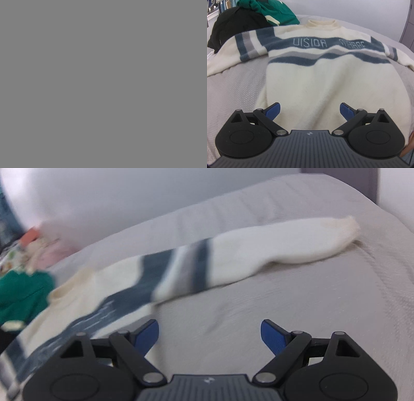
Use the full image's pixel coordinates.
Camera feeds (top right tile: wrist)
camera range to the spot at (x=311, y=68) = 25.4cm
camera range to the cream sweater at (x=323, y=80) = 21.3cm
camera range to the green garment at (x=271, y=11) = 36.9cm
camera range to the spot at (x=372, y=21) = 116.7cm
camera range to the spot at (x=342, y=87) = 21.7cm
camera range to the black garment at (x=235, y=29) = 29.6cm
